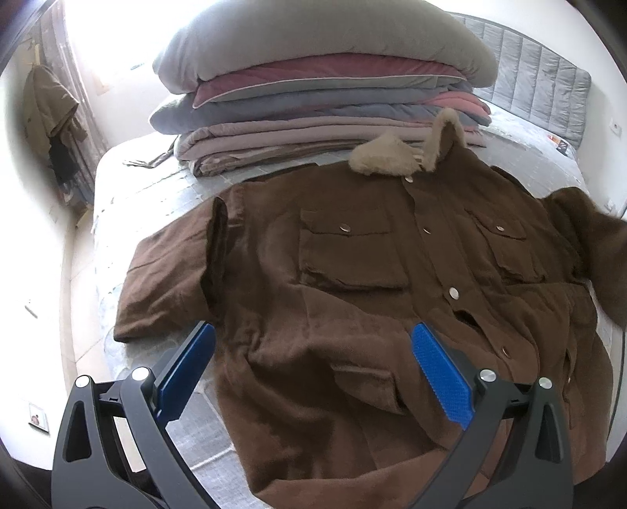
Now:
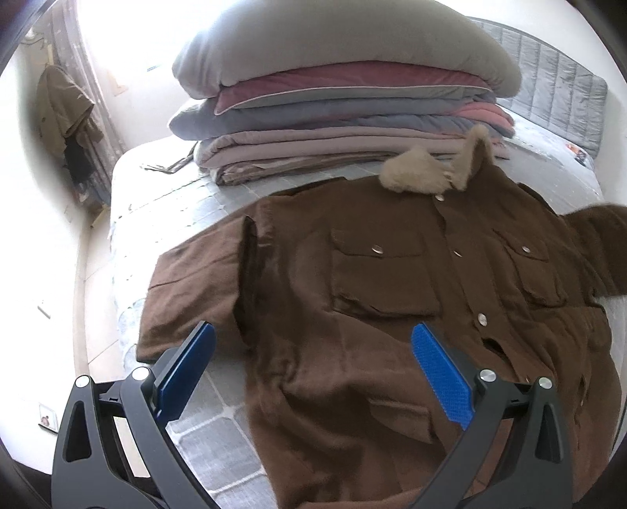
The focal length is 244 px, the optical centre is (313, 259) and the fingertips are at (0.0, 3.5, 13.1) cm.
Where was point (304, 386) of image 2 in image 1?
[268, 354]
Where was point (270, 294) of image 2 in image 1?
[239, 270]
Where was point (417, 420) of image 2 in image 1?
[381, 387]
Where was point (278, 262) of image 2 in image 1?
[247, 241]
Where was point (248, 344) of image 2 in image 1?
[216, 316]
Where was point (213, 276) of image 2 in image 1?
[184, 253]
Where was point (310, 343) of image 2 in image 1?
[275, 314]
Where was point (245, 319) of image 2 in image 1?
[212, 292]
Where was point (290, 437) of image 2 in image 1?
[258, 409]
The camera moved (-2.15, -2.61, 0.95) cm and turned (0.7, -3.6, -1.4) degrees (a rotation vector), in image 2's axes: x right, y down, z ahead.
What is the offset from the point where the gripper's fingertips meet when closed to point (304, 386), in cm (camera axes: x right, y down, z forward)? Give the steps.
In image 1: (268, 354)
Lens distortion: too large to triangulate
Depth ~ 19.3 cm
Right of the camera ~ -0.8 cm
Down from the camera ~ 11.1 cm
Offset = (right, down, depth) - fingertips = (-0.8, 11.1, 19.3) - (0.0, 3.5, 13.1) = (-0.8, 7.6, 6.2) cm
Would the fingertips close on that exact spot? no
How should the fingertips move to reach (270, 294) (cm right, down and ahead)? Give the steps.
In image 1: (239, 270)
Lens distortion: small
With the camera's turn undone = (239, 270) rotated by (-0.7, 3.6, 1.4) degrees = (255, 271)
Parallax in y = 271 - 294 = -23 px
Pixels from centre = 271 - 259 = 12 px
Depth = (focal length * move down - pixels from centre * move ahead) / parallax = (244 * (-2.61) - 12 * 0.95) / (-23) = (-636.84 - 11.4) / (-23) = -648.24 / (-23) = 28.2 cm
Right of the camera = (x - centre x) * depth / focal length = (270 - 313) * 28.2 / 244 = -5.0 cm
Down from the camera = (y - centre y) * depth / focal length = (294 - 259) * 28.2 / 244 = 4.0 cm
Offset = (right, down, depth) - fingertips = (-5.0, 4.0, 28.2) - (0.0, 3.5, 13.1) = (-5.0, 0.5, 15.1) cm
Would the fingertips close on that exact spot? no
